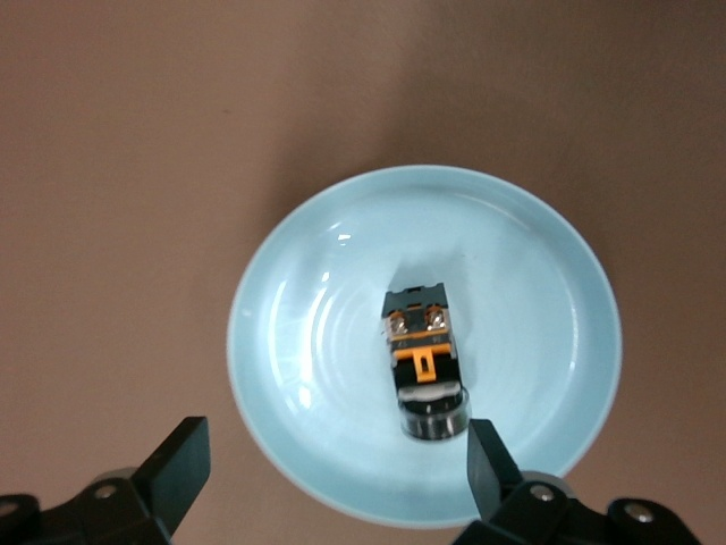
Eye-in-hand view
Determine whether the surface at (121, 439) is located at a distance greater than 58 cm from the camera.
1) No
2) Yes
1
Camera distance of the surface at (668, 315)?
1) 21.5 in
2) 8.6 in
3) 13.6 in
2
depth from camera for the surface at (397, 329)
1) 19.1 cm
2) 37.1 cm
1
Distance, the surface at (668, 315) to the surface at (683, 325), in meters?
0.010 m
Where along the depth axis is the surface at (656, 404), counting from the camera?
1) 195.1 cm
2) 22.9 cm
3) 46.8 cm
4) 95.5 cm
2
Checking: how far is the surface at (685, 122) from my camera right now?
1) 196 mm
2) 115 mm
1
